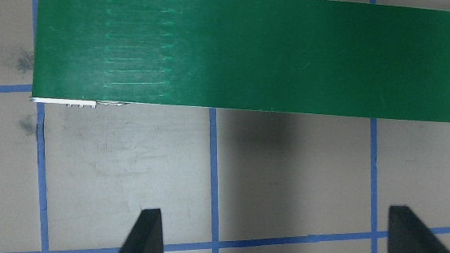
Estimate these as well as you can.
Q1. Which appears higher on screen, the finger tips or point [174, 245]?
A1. In the photo, the finger tips appear higher than point [174, 245].

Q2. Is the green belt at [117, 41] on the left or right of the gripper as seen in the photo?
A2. Left!

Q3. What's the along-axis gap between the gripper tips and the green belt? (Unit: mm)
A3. Around 306 mm forward.

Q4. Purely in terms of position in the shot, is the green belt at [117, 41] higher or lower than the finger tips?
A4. In the shot, the green belt at [117, 41] appears higher than the finger tips.

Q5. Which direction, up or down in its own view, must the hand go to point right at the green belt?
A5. The gripper should go up.

